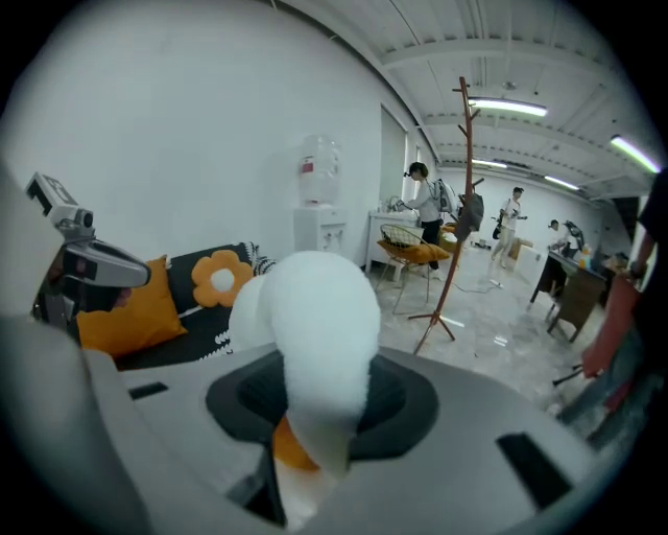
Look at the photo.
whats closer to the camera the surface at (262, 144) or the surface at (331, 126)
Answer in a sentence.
The surface at (262, 144) is closest.

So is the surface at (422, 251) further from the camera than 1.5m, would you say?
No.

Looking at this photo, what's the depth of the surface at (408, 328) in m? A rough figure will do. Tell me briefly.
About 1.12m.

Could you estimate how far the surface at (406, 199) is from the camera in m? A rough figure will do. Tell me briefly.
Looks like 2.91m.

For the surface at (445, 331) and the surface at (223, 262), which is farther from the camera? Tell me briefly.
the surface at (445, 331)

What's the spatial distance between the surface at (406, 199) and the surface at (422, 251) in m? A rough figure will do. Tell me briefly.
approx 2.46m

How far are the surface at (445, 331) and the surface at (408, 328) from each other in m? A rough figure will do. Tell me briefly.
Approximately 0.31m.

